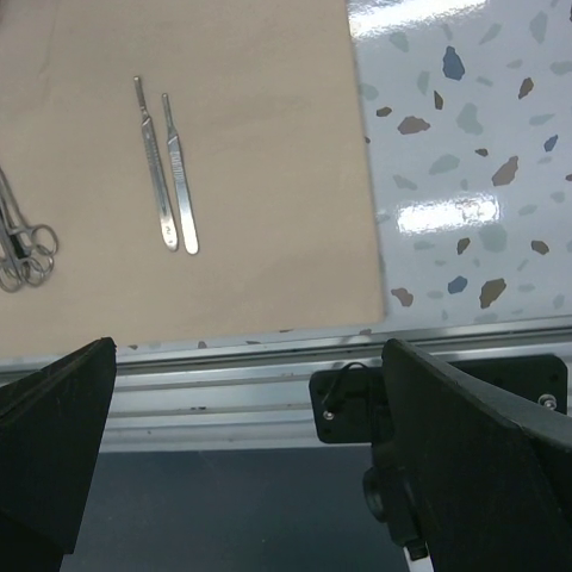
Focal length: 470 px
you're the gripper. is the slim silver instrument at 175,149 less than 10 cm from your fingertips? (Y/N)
N
